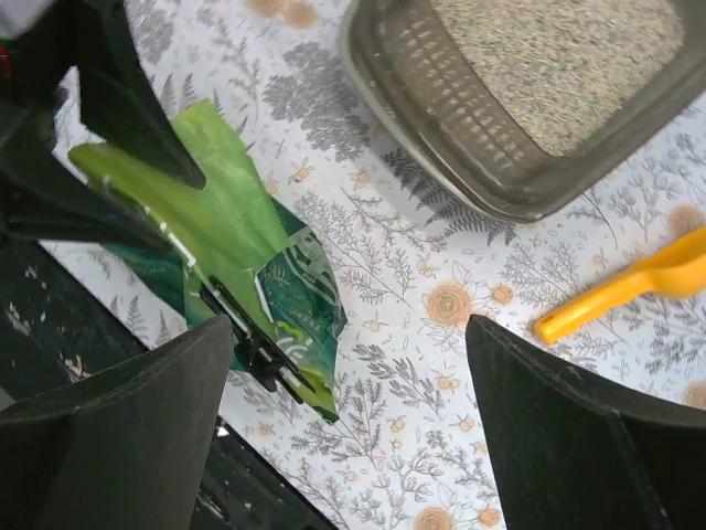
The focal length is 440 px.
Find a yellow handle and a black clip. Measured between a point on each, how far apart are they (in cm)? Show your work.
Yellow handle: at (613, 293), depth ~ 40.9 cm
Black clip: at (258, 352), depth ~ 24.9 cm
Gap across the image ~ 30.4 cm
Depth gap = 40.9 - 24.9 = 16.0 cm
Total distance = sqrt(gap across the image**2 + depth gap**2) = sqrt(30.4**2 + 16.0**2) = 34.4 cm
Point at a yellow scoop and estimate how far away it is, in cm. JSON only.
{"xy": [675, 273], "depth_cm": 39.0}
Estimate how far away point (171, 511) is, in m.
0.101
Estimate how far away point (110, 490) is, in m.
0.076
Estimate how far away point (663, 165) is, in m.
0.450
